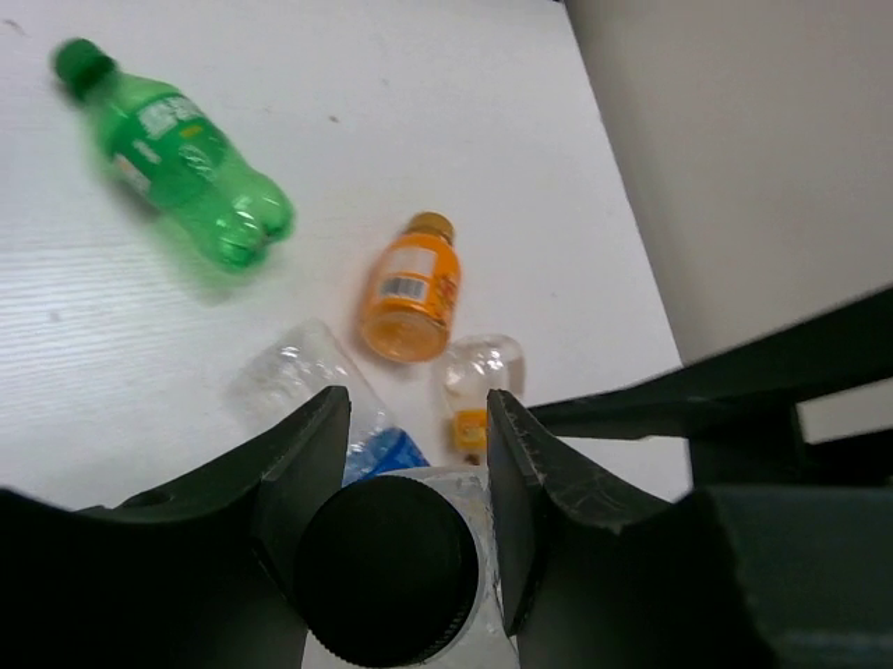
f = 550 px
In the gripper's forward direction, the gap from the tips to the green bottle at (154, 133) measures 8 inches.
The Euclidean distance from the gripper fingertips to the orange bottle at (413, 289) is 9 inches.
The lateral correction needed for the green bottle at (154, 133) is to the left.
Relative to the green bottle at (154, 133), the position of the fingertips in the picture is lower.
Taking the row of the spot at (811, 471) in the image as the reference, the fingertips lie above it.
